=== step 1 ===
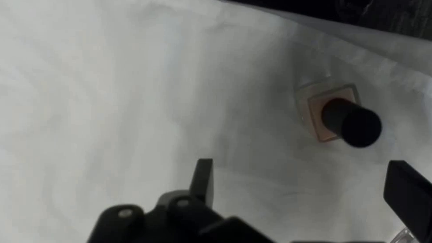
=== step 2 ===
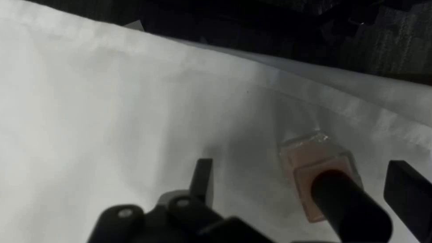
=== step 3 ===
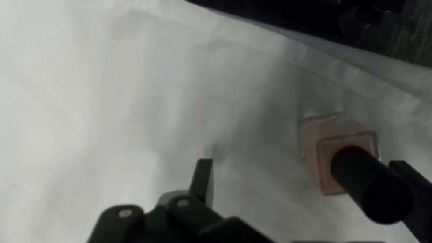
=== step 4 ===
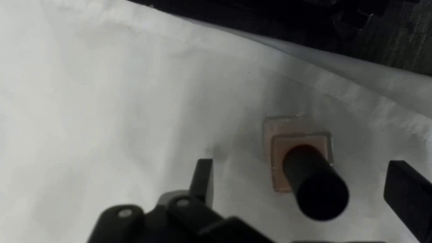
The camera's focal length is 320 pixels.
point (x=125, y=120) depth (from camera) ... 18 cm.
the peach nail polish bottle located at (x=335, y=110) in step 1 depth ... 15 cm.
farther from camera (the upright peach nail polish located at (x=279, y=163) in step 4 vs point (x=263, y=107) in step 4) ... Point (x=263, y=107) in step 4.
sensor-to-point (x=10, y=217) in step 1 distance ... 24 cm.
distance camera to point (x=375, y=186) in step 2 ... 18 cm.
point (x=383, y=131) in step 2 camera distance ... 17 cm.
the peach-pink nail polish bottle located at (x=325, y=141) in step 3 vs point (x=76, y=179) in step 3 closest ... The peach-pink nail polish bottle located at (x=325, y=141) in step 3.
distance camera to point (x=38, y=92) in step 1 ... 22 cm.
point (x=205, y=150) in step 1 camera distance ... 22 cm.
